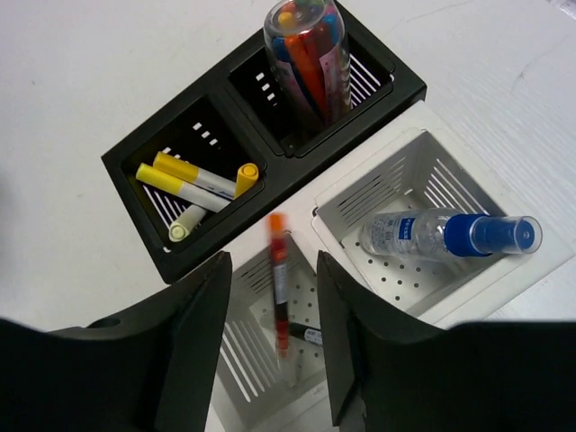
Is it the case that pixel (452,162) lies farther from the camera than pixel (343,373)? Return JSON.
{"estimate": true}

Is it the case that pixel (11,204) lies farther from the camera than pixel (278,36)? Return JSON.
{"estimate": true}

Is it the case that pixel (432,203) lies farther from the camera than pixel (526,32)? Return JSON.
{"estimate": false}

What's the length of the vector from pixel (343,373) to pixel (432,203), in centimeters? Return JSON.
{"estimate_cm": 21.0}

